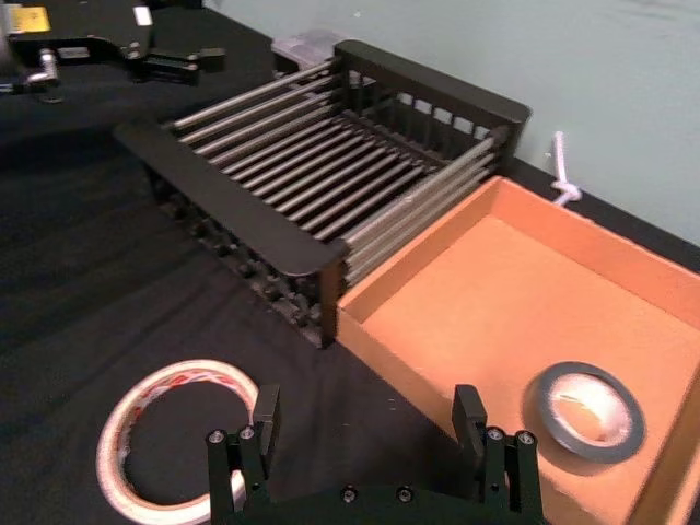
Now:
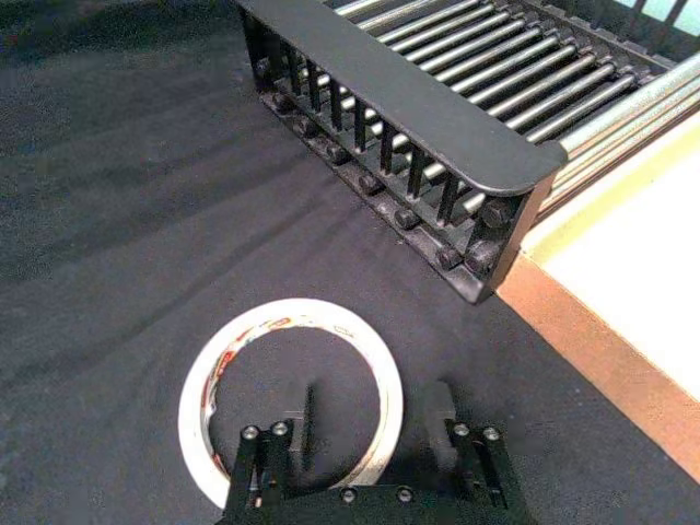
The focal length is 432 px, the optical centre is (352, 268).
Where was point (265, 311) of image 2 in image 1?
[165, 373]
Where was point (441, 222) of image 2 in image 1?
[292, 294]
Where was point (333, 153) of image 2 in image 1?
[217, 248]
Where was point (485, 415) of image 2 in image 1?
[327, 425]
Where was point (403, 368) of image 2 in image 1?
hidden
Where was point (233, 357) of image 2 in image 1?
[142, 410]
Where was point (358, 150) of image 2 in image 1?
[234, 245]
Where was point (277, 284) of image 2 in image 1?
[175, 352]
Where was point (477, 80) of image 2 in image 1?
[326, 184]
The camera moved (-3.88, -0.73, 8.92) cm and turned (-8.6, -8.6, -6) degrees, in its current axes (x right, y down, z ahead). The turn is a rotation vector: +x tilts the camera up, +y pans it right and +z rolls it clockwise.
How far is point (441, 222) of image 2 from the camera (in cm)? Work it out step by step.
Match in image 1: (292, 294)
Lens distortion: small
Without the rotation = (292, 294) rotated by (8.6, 8.6, 6) degrees = (358, 226)
Parallax in x = 358 - 441 = -83 px
Pixels from centre = 358 - 352 = 6 px
Depth = (focal length × move right - pixels from centre × move ahead) / parallax = (432 × (-3.88) - 6 × 8.92) / (-83) = (-1676.16 - 53.52) / (-83) = -1729.68 / (-83) = 20.8 cm
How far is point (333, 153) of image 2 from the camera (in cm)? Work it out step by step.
Match in image 1: (217, 248)
Lens distortion: small
Without the rotation = (217, 248) rotated by (8.6, 8.6, 6) degrees = (290, 173)
Parallax in x = 290 - 333 = -43 px
Pixels from centre = 290 - 352 = -62 px
Depth = (focal length × move right - pixels from centre × move ahead) / parallax = (432 × (-3.88) - (-62) × 8.92) / (-43) = (-1676.16 - (-553.04)) / (-43) = -1123.12 / (-43) = 26.1 cm
